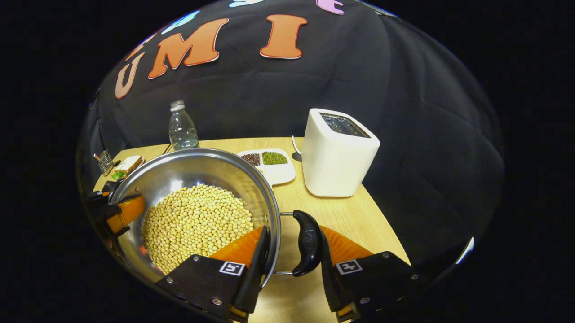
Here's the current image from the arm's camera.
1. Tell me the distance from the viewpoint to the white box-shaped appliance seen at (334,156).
The white box-shaped appliance seen at (334,156) appears at a camera distance of 24.7 centimeters.
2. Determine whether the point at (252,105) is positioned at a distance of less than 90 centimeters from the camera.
Yep.
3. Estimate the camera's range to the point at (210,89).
From the look of it, the point at (210,89) is 44.7 centimeters from the camera.
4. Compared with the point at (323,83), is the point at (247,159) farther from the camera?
Nope.
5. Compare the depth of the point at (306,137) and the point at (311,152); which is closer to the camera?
From the camera's viewpoint, the closer of the point at (306,137) and the point at (311,152) is the point at (311,152).
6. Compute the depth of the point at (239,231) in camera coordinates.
Looking through the camera, the point at (239,231) is about 17.0 centimeters away.
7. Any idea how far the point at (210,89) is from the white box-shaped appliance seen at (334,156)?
The real-world distance between the point at (210,89) and the white box-shaped appliance seen at (334,156) is approximately 56.2 centimeters.
